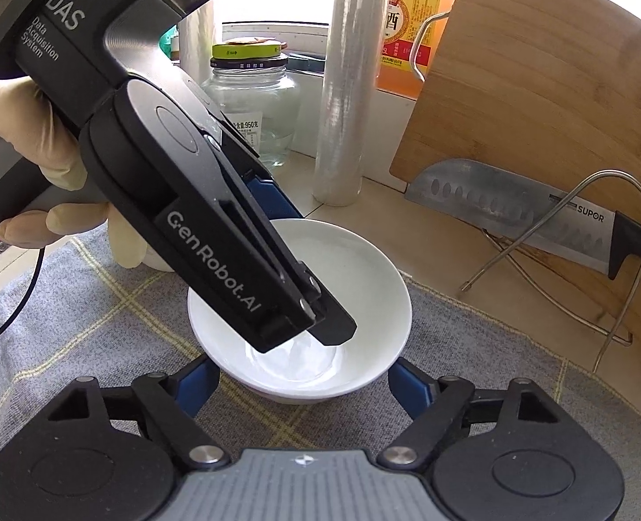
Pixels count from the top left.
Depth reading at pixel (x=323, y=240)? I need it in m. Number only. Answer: 0.20
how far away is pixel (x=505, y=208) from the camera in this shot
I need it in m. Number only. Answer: 0.22
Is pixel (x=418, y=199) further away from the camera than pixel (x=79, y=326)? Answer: yep
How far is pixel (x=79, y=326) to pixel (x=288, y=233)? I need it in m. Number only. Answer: 0.17
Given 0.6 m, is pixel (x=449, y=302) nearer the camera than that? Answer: yep
